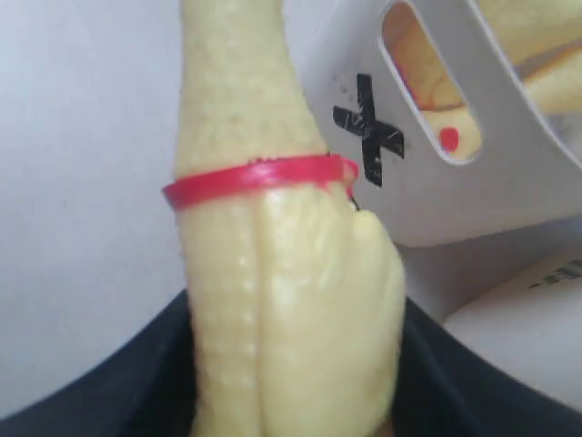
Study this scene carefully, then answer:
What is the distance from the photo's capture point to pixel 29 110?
237 mm

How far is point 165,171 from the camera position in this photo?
0.255 meters

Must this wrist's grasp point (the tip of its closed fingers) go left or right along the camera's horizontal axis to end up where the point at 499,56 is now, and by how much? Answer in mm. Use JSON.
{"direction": "right", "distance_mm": 78}

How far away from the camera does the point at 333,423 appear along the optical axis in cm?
7.9

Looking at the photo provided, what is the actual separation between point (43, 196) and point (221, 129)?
17.8cm

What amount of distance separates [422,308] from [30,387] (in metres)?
0.223

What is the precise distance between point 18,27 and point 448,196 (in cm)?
24.6

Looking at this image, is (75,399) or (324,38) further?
(324,38)

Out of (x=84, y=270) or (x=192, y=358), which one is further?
(x=84, y=270)

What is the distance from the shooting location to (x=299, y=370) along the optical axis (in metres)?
0.079

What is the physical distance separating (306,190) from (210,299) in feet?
0.092

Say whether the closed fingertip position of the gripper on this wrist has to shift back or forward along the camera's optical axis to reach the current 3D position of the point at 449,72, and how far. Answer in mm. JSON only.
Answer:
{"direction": "forward", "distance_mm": 64}

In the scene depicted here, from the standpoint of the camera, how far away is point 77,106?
24.7 centimetres

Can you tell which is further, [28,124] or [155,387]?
[28,124]

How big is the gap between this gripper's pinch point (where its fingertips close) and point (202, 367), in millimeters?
33

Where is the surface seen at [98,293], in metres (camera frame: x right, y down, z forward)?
(-0.095, 0.047, 0.224)

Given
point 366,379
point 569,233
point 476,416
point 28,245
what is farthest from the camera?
point 569,233

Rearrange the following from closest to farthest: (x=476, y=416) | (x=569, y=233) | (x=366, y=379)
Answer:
(x=476, y=416) < (x=366, y=379) < (x=569, y=233)

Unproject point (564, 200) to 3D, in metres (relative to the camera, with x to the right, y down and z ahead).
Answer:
(0.115, 0.001, 0.190)

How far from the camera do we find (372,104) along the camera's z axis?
0.239 meters

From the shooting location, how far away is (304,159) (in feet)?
0.292

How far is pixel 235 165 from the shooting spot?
0.085 m

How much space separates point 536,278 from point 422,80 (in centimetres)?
13.7

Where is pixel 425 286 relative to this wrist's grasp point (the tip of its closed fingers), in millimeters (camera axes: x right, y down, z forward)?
(91, 26, 180)

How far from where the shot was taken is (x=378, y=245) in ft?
0.305

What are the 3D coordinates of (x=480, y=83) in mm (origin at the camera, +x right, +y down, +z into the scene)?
(74, -45, 176)

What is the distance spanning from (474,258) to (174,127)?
0.736 feet
